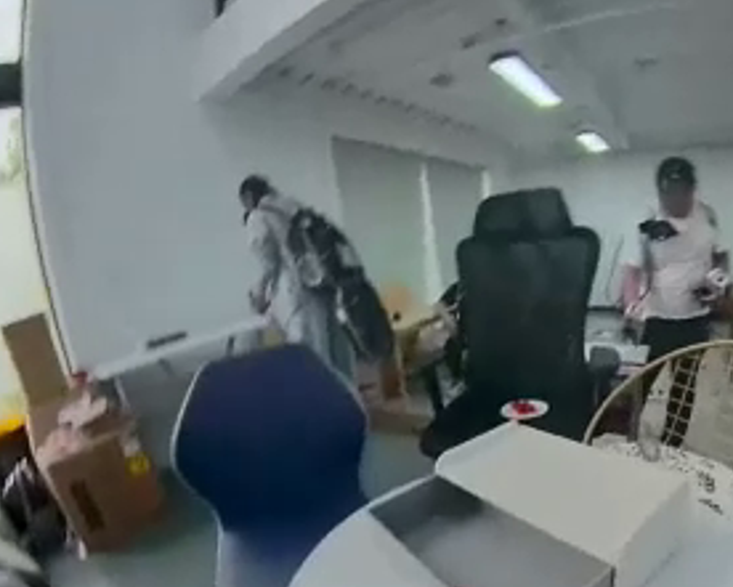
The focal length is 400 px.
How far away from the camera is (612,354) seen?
93.9 cm

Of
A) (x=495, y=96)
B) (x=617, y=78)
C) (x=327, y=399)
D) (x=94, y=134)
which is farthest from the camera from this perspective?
(x=495, y=96)

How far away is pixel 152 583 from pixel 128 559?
0.27 m

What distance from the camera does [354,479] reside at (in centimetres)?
93.2

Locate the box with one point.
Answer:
[513,529]

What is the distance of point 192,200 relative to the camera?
112.69 inches

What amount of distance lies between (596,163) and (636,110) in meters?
1.16

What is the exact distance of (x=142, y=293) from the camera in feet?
8.39

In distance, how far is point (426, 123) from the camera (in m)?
4.75

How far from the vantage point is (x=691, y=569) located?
0.777ft

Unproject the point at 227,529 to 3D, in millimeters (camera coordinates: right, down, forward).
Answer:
(-361, 551, 852)

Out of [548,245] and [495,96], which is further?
[495,96]

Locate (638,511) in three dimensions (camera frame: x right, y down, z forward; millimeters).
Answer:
(227, 172, 251)

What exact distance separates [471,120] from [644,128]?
2352mm

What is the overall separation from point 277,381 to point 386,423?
205.5cm

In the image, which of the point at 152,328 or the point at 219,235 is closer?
the point at 152,328

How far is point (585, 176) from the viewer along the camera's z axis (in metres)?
5.29

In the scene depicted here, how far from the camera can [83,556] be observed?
1487mm
